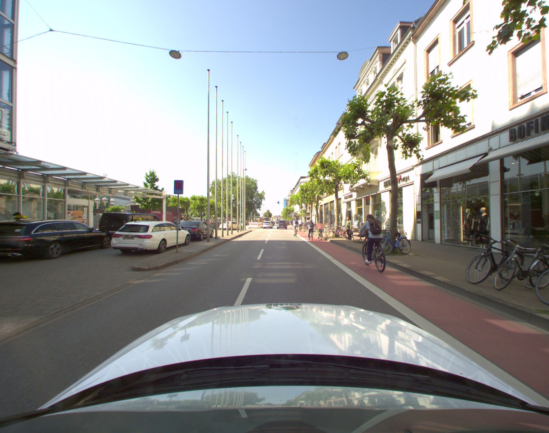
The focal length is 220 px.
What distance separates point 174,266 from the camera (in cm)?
799

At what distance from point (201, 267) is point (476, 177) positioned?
1570 cm

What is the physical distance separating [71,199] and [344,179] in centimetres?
1937

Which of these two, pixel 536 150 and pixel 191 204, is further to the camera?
pixel 191 204

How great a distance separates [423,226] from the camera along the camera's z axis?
1438cm

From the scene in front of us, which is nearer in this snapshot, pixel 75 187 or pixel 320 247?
pixel 320 247

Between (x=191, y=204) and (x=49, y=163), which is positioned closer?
(x=49, y=163)

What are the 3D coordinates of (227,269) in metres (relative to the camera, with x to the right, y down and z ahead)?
(-1.50, 1.68, 7.20)

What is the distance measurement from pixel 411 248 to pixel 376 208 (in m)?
11.8

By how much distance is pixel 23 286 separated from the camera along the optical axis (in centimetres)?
542

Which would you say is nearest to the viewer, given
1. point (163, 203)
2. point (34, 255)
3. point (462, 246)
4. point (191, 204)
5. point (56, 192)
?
point (34, 255)

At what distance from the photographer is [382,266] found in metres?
7.14

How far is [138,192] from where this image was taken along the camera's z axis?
2287cm

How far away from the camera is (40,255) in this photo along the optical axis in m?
8.22

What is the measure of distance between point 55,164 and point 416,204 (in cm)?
2159

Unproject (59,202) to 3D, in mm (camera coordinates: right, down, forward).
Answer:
(-14441, -939, 15437)

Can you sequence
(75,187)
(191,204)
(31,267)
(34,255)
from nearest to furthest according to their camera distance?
(31,267), (34,255), (75,187), (191,204)

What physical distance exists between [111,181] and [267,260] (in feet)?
48.9

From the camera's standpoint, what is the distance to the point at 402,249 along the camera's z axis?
1091cm

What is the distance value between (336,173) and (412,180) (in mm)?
5293

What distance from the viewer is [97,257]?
9379 mm

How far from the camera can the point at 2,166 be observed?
11562 millimetres

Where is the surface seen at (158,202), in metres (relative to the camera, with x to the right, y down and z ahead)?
(-13.18, -1.61, 25.88)
